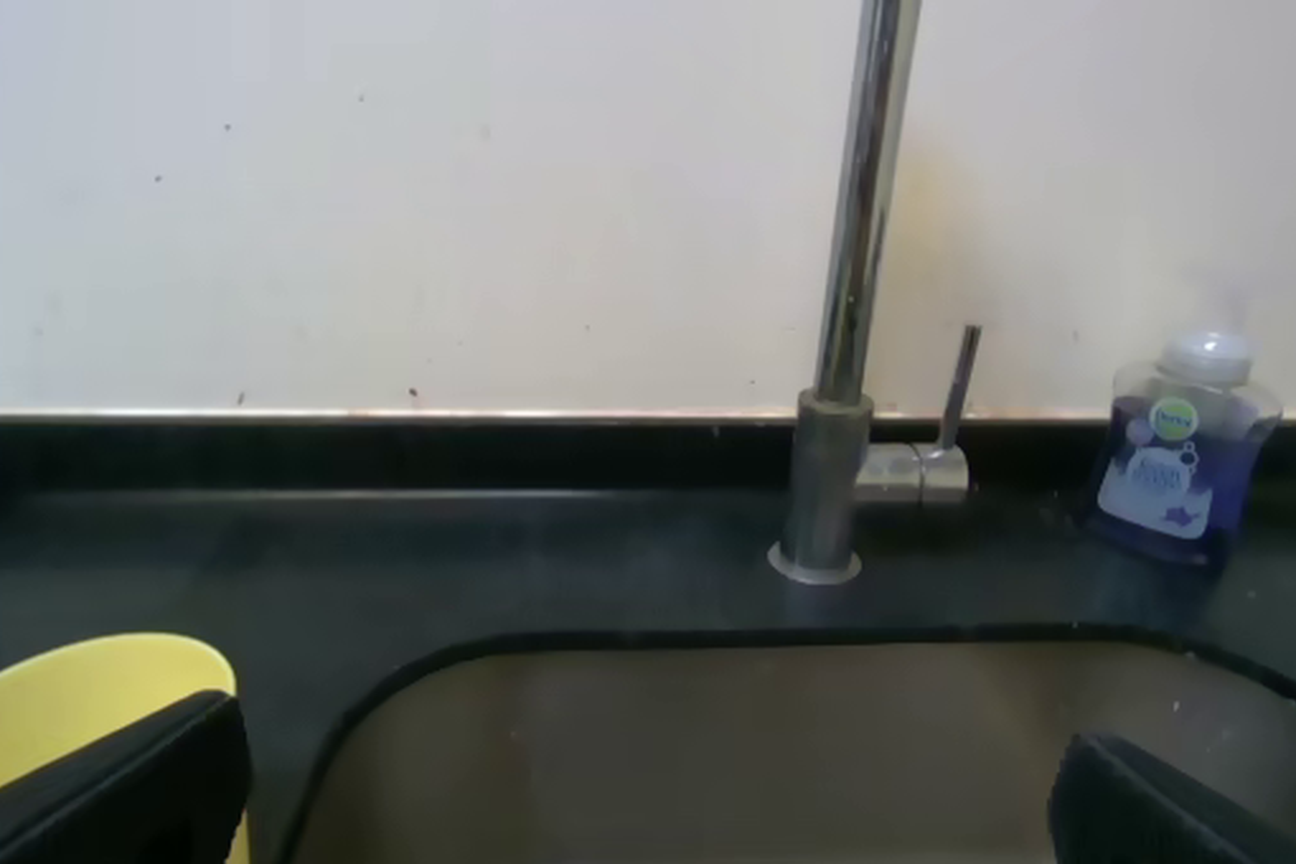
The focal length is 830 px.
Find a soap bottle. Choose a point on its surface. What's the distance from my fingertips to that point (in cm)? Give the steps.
Where the fingertips would meet: at (657, 713), depth ~ 9.8 cm
Soap bottle: at (1193, 415), depth ~ 38.2 cm
Forward = object depth - fingertip depth = 38.2 - 9.8 = 28.4 cm
Right of the fingertips ~ 25.0 cm
Down from the fingertips ~ -5.3 cm
Straight-line distance = sqrt(forward**2 + right**2 + down**2) = sqrt(28.4**2 + 25.0**2 + (-5.3)**2) = 38.2 cm
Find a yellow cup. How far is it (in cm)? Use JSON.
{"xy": [148, 659], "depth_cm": 24.6}
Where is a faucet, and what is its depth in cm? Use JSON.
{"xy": [847, 471], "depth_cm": 35.9}
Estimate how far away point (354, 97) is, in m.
0.367
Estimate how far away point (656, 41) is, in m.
0.365
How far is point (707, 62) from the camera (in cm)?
37.0
